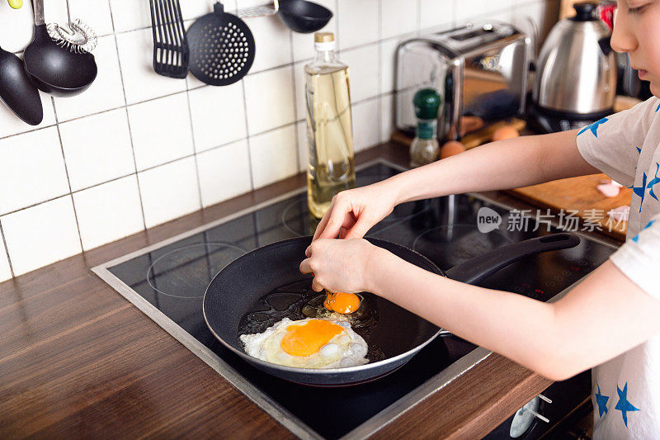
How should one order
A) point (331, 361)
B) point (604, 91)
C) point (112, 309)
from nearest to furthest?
point (331, 361) → point (112, 309) → point (604, 91)

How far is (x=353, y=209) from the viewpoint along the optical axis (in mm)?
970

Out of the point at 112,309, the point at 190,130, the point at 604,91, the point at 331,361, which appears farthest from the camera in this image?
the point at 604,91

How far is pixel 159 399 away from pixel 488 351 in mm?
449

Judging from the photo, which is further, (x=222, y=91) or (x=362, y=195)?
(x=222, y=91)

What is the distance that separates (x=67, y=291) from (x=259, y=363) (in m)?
0.45

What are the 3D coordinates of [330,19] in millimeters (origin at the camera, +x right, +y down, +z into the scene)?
(1, -412, 1303)

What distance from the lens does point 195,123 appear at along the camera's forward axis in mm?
1245

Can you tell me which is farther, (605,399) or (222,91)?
(222,91)

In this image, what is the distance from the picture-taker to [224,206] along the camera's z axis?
4.39ft

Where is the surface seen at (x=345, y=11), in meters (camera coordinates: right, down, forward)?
(0.03, -0.46, 1.39)

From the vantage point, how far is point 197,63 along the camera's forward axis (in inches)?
46.4

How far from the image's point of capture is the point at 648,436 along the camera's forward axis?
856 mm

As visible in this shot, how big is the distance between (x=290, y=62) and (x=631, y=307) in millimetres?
900

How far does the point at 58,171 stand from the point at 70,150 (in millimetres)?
41

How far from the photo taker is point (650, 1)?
68 centimetres

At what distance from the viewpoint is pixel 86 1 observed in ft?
3.38

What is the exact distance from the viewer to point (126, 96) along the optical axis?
1.13 meters

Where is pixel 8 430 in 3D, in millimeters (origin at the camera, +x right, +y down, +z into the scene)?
(-395, 259, 780)

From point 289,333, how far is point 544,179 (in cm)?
50

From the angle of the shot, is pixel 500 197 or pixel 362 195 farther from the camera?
pixel 500 197

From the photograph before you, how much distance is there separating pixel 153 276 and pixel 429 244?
1.65 ft

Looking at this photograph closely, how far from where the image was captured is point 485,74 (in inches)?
59.7
